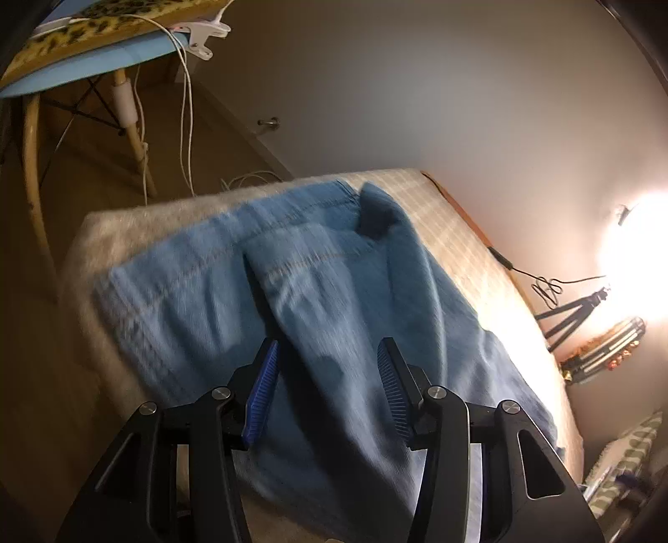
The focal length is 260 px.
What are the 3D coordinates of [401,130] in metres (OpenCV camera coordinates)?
(0.169, -0.348, 0.523)

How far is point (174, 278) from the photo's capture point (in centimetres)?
11.5

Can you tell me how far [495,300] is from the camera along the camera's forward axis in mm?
313

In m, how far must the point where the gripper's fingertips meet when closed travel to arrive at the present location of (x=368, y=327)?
0.029

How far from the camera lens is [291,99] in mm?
646

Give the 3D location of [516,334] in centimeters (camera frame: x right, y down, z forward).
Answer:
(27.6, 8.4, 30.3)

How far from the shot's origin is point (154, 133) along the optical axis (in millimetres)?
615

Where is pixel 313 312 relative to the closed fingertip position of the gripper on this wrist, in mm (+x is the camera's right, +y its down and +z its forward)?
(-9, -17, 2)

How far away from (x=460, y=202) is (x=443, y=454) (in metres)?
0.576

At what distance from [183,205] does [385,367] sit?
0.160m

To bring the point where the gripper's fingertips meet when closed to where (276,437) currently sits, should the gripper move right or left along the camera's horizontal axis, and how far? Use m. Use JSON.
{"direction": "left", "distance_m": 0.023}

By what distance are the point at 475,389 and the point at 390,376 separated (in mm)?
112

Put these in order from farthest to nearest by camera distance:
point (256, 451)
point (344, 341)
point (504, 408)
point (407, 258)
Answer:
point (407, 258)
point (344, 341)
point (256, 451)
point (504, 408)

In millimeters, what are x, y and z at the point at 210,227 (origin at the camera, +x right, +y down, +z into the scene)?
(-74, -31, 145)

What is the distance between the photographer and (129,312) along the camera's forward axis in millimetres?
93

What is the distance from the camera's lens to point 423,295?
6.29 inches

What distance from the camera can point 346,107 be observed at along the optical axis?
1.874 feet

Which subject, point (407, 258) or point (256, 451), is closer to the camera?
point (256, 451)

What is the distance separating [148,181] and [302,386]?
0.605 metres

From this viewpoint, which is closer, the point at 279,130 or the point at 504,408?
the point at 504,408

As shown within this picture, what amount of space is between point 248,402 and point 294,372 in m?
0.046

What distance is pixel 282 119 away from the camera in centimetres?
69.4

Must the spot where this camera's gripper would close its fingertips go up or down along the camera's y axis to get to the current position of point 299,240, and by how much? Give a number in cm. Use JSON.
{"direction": "up", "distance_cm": 5.8}

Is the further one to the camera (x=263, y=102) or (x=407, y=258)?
(x=263, y=102)

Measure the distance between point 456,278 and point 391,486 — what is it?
234 millimetres

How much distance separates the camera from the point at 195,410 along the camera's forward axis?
64mm

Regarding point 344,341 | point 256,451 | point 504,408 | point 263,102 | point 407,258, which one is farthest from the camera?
point 263,102
